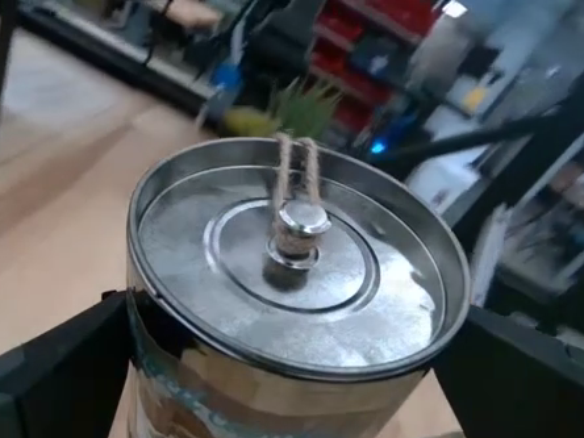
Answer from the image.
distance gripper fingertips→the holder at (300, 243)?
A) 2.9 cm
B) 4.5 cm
A
